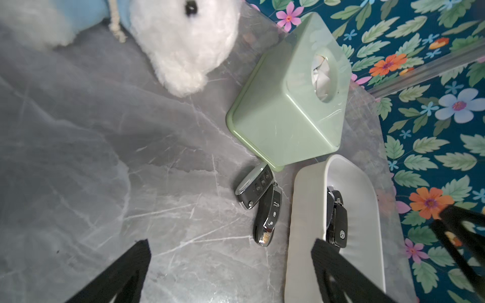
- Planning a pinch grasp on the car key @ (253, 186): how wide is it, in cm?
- ~3.4 cm
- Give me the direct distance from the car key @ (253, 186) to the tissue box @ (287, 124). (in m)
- ~0.084 m
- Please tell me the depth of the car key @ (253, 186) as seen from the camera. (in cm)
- ~22.1 cm
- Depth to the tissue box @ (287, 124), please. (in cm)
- ~19.5 cm
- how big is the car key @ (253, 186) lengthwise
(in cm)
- ~6.3 cm
